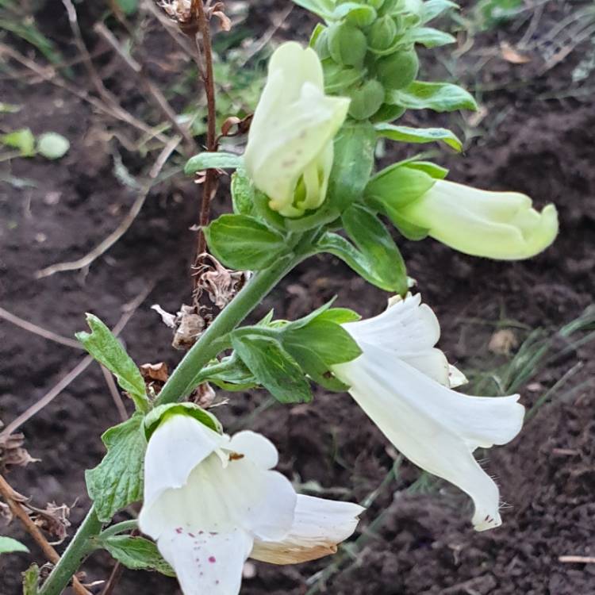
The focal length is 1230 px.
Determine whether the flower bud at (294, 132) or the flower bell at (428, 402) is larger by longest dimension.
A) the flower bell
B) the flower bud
A
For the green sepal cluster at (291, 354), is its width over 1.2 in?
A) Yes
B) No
B
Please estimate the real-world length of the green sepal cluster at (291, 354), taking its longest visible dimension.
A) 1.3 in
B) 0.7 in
A
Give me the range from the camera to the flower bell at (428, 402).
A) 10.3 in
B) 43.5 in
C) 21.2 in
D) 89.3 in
A
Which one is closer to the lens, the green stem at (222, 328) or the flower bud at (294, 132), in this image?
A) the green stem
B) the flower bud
B
